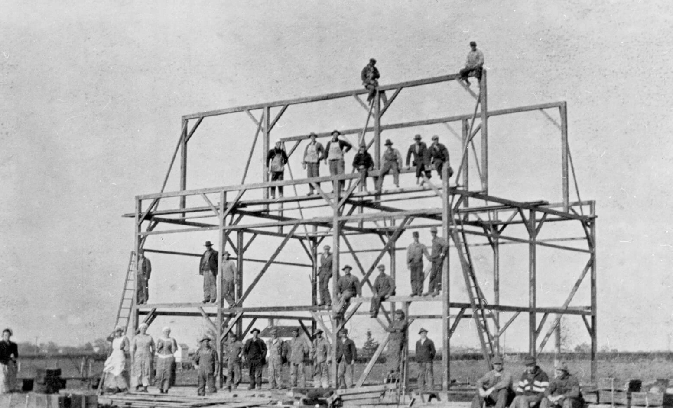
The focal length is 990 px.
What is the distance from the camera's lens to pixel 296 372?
26.2 meters

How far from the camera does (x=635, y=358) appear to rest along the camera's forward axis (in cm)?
7397

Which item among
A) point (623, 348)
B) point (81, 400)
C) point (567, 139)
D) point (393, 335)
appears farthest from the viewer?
point (623, 348)

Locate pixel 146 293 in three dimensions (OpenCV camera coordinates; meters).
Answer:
(-5.34, 2.54, 27.71)

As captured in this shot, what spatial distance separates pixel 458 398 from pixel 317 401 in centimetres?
424

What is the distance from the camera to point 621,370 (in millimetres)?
57706

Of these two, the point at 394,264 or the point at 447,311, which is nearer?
the point at 447,311

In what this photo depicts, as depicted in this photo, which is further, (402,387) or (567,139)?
(567,139)

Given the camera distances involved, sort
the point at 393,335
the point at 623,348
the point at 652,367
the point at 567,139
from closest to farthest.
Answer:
the point at 393,335 < the point at 567,139 < the point at 652,367 < the point at 623,348

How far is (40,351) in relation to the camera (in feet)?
256

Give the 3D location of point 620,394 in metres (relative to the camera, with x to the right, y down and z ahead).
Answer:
(6.63, 4.45, 23.01)

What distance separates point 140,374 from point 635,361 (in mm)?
50131

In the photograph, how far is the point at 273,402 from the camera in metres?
20.2

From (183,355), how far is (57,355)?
44.0 feet

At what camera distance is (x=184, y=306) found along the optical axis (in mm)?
26339

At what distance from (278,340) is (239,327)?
167 centimetres

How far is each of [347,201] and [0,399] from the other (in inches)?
384

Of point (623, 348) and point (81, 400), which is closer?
point (81, 400)

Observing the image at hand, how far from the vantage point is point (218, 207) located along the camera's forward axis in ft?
86.7

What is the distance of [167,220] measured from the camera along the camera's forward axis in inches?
1080

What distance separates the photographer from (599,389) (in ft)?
79.2

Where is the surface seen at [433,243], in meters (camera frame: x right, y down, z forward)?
(2.23, 0.91, 22.63)

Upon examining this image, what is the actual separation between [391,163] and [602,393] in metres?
7.41
